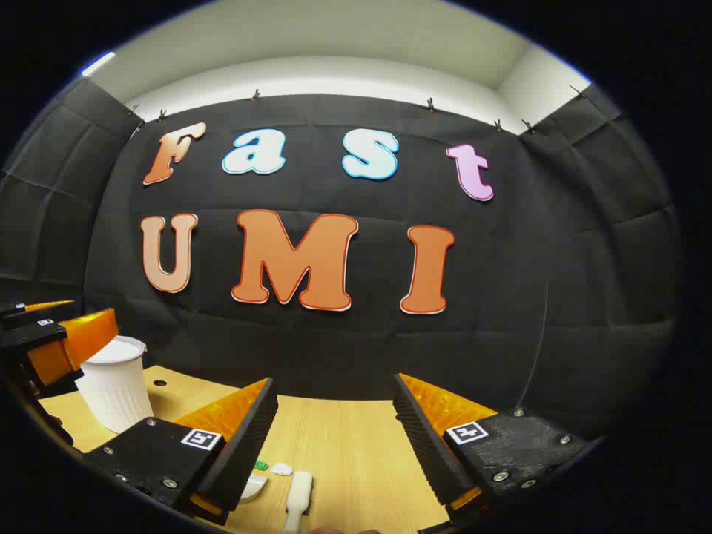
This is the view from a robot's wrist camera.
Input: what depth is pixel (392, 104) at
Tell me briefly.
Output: I'd estimate 663 mm.
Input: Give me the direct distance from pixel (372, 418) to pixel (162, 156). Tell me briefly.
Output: Best guess: 1205 mm.
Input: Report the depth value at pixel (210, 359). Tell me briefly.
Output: 597 mm.
